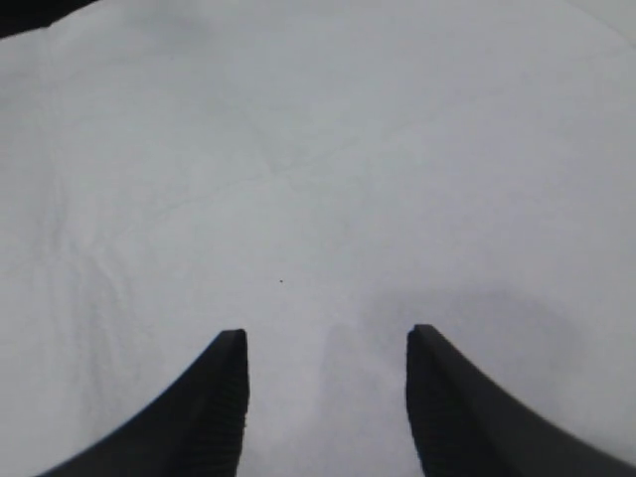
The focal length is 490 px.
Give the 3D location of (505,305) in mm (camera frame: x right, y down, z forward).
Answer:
(81, 39, 215)

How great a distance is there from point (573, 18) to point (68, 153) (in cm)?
35.1

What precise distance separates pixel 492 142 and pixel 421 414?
0.658ft

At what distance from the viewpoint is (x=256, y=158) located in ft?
0.96

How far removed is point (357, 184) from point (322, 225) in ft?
0.10

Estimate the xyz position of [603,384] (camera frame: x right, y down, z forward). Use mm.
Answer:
(111, 66, 193)

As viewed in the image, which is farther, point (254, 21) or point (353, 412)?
point (254, 21)

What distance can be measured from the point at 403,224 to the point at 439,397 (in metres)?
0.16

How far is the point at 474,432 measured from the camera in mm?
77

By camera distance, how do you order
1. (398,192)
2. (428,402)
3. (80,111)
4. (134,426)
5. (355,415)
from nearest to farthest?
(134,426)
(428,402)
(355,415)
(398,192)
(80,111)

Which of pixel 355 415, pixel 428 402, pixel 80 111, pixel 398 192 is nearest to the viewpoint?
pixel 428 402

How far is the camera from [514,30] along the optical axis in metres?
0.33

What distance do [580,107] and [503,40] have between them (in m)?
0.07

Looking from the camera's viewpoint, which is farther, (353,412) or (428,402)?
(353,412)

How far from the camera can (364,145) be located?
11.16 inches

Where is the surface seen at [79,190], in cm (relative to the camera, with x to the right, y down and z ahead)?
(-15.1, -1.6, 30.3)

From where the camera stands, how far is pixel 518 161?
0.26 meters

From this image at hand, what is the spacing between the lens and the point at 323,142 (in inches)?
11.46

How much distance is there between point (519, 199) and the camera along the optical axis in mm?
248

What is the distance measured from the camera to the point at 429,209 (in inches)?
9.82

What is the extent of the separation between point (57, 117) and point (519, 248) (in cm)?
31.8

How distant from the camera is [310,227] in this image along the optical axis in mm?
254

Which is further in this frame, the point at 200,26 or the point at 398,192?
the point at 200,26
